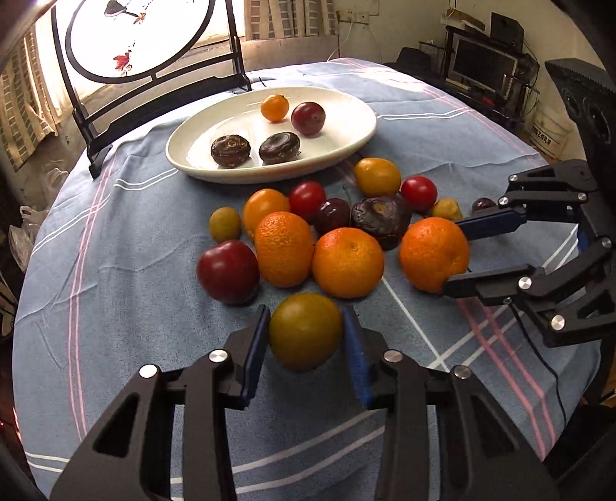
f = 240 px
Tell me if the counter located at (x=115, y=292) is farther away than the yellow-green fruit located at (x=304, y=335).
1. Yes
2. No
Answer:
1. Yes
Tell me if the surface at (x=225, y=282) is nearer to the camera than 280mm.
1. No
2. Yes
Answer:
2. Yes
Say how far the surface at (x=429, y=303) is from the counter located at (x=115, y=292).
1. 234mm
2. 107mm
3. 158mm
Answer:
1. 234mm
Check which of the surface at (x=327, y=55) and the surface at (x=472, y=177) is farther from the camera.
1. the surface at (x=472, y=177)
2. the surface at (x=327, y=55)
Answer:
2. the surface at (x=327, y=55)
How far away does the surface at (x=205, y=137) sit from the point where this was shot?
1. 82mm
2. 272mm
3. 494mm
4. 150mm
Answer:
2. 272mm
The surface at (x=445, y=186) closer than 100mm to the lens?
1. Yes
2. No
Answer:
2. No
